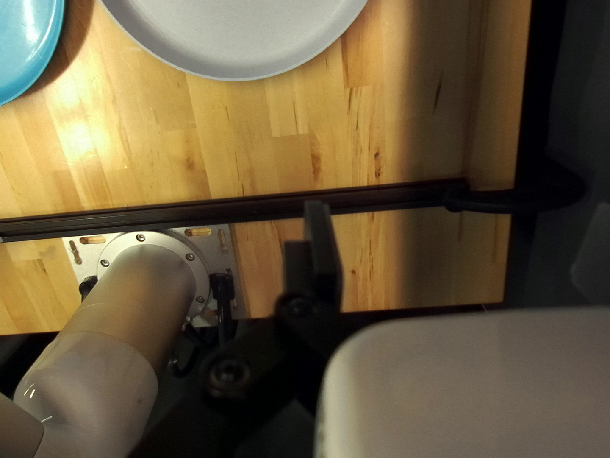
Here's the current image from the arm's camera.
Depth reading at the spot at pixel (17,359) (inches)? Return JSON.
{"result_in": 32.7}
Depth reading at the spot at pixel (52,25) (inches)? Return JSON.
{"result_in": 14.4}
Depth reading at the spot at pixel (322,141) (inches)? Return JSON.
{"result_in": 16.9}
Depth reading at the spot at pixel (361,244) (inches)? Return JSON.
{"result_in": 18.8}
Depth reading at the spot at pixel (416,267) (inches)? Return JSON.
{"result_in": 19.4}
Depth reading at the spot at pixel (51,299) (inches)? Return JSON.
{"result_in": 20.4}
